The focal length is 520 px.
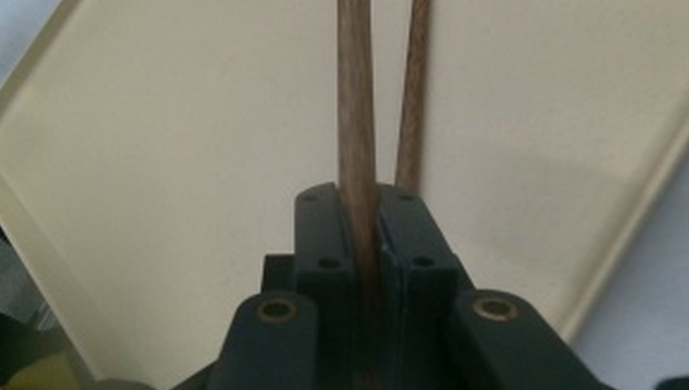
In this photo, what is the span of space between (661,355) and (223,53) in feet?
0.69

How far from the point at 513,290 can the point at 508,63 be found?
0.07 meters

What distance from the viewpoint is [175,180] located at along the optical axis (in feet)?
0.76

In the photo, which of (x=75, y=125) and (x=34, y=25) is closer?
(x=75, y=125)

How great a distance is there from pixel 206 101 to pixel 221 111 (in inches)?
0.53

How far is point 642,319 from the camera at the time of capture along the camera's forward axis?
0.418 ft

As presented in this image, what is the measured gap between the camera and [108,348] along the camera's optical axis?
20.6 cm

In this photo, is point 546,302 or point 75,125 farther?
point 75,125

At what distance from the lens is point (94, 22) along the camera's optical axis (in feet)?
1.11

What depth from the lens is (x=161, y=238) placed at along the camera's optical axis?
22.2 cm

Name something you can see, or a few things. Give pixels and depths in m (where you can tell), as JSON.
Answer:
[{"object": "held chopstick", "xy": [352, 89]}, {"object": "tray", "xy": [197, 89], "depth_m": 0.250}]

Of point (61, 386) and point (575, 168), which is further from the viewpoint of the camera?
point (61, 386)

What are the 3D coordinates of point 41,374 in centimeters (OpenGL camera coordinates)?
(-21.6, -12.8, -35.3)

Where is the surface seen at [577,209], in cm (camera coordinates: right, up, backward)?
(6.2, -0.4, -14.2)

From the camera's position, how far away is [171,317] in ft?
0.66

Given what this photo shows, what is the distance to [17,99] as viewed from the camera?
0.35 metres

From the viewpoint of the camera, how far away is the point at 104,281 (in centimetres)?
23.1

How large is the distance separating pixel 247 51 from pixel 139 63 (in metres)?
0.09
